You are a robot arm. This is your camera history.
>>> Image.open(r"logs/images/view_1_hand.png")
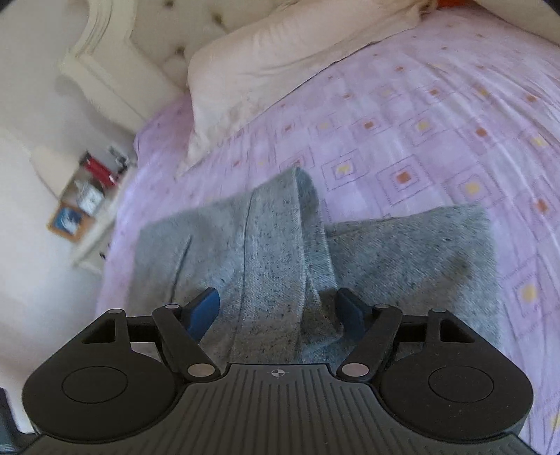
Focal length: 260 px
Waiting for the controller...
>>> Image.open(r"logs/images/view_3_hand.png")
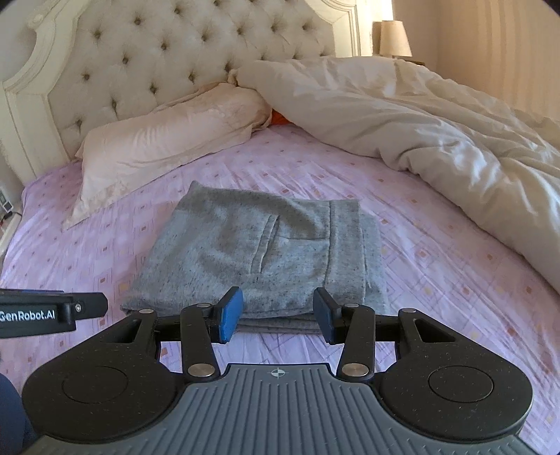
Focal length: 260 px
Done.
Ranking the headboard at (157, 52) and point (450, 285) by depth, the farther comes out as the headboard at (157, 52).
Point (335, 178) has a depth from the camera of 46.9 centimetres.
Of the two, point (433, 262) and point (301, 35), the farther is point (301, 35).
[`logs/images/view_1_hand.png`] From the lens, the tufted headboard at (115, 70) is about 64.0 centimetres away.
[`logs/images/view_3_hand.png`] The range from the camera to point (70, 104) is 64.8 centimetres.
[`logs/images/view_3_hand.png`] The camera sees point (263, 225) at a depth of 32.9 centimetres.
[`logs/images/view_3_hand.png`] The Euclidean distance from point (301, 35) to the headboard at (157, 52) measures 63.7 centimetres.
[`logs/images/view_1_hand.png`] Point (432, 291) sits 12.4 centimetres from the camera.
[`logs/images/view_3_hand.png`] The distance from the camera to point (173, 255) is 31.1 centimetres.
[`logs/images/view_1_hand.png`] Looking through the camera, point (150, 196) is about 50.7 centimetres away.
